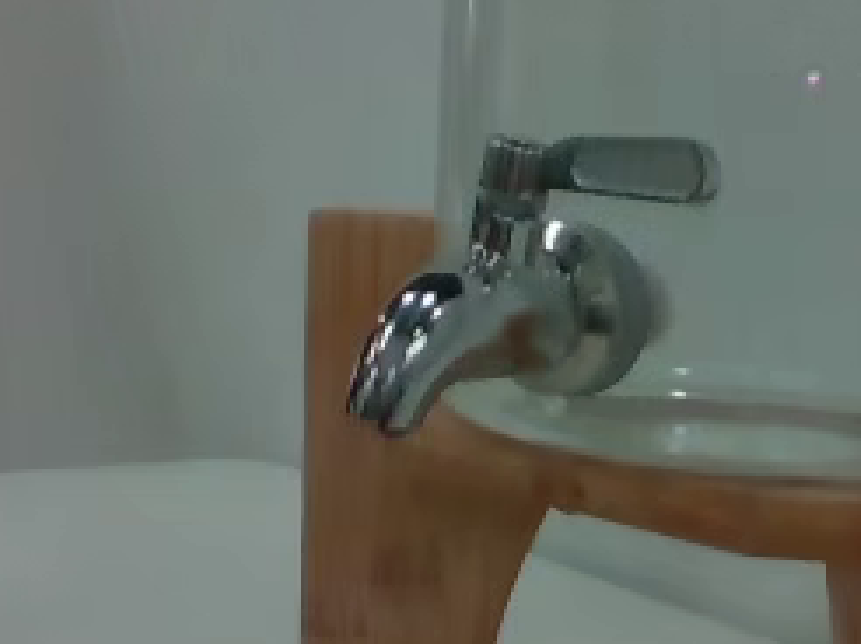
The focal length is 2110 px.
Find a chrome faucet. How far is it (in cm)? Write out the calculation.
Pixel: (551, 302)
Opposite edges: (469, 241), (641, 349)
Apparent size = √((641 - 469)² + (349 - 241)²) = 203 px
True size ≈ 4.0 cm
Distance from the camera = focal length · true size / apparent size = 2110 · 4.0 / 203 = 41.6 cm
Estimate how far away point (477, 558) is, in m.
0.49
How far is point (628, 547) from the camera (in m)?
0.79
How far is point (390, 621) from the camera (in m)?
0.50
